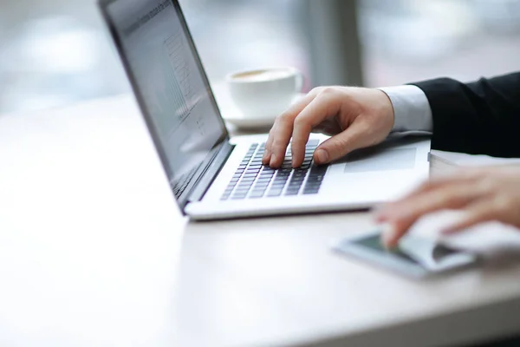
Nearer to camera: the white shirt cuff, or the smartphone?
the smartphone
Say how far the smartphone @ 407,255 is from the white coffee cup @ 264,90. Report lengths in feet. Roughly is fine.
2 ft
Would a 0.093 ft slot accommodate the white shirt cuff widthwise? Write 1 for yes and 0 for no.
0
